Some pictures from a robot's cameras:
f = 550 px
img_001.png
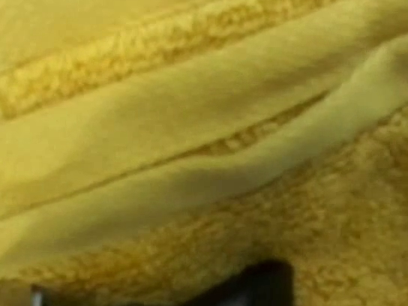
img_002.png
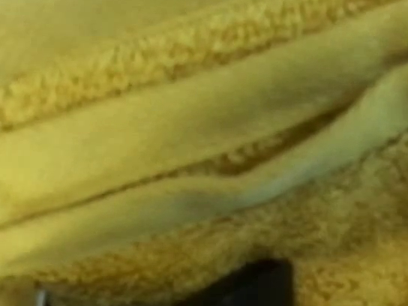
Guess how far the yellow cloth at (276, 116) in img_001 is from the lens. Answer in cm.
12.1 centimetres
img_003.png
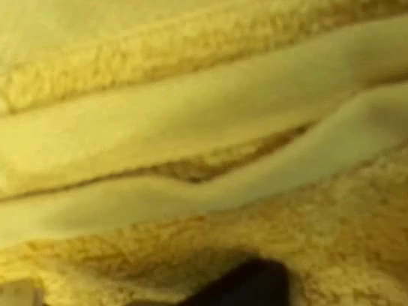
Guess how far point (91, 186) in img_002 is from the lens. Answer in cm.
12.2 centimetres
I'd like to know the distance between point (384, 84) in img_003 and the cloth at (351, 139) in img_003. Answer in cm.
1.4 centimetres
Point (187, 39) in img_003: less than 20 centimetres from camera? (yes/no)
yes
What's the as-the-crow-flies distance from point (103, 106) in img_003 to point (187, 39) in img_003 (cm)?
2.3 centimetres
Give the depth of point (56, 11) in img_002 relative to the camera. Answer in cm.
11.0 centimetres
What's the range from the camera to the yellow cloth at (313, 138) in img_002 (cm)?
11.6 centimetres
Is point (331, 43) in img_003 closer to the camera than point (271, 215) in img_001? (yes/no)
yes
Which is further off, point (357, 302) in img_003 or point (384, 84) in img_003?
point (357, 302) in img_003
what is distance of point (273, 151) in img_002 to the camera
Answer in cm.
12.1 centimetres
